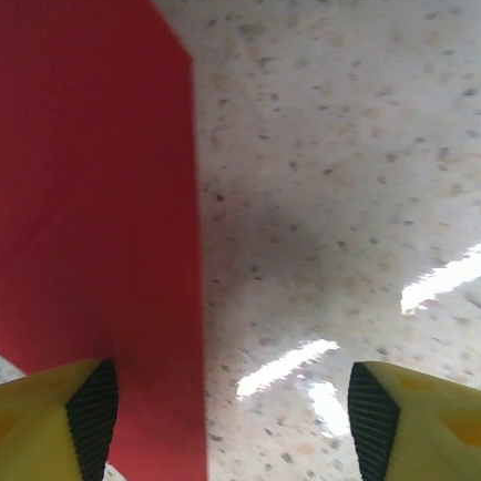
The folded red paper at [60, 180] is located 76mm from the end effector's fingertips.
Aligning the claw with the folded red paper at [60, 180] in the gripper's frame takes 51mm to the left and 27mm up.
